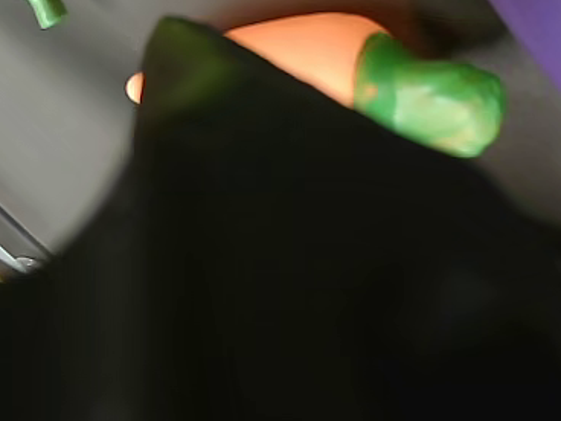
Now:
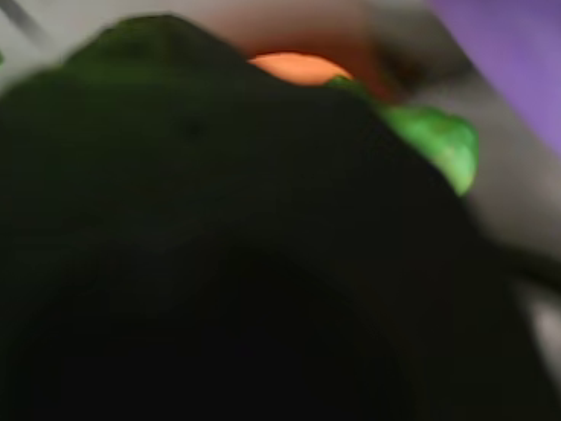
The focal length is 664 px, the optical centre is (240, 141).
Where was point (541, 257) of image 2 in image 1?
out of view
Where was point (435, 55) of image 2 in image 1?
[469, 21]
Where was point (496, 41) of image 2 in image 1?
out of view
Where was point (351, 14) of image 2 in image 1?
out of view
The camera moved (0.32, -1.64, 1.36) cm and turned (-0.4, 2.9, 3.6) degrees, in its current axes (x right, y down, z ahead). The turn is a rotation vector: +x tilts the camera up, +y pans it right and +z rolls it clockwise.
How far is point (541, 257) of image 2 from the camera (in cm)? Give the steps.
Match in image 1: out of view, so can't triangulate
Depth by eye ≈ 20.4 cm
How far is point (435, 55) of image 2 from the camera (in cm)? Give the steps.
Match in image 1: (469, 21)
Lens distortion: too large to triangulate
Depth by eye ≈ 16.1 cm
